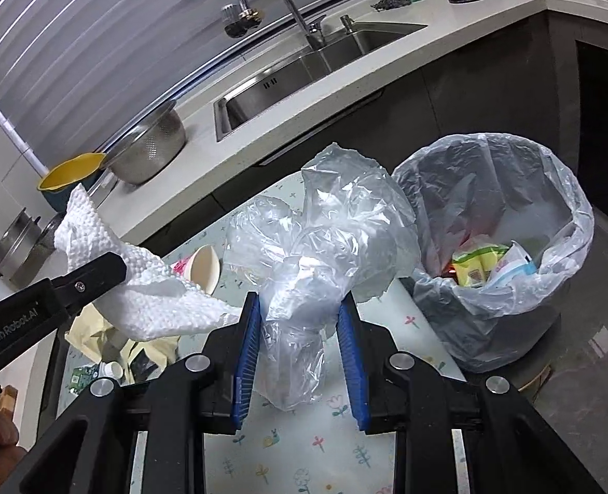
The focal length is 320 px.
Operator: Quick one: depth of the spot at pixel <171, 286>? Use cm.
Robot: 17.5
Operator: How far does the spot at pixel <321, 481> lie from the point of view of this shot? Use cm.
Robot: 21.7
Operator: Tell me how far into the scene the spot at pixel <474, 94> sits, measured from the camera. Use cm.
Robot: 63.1
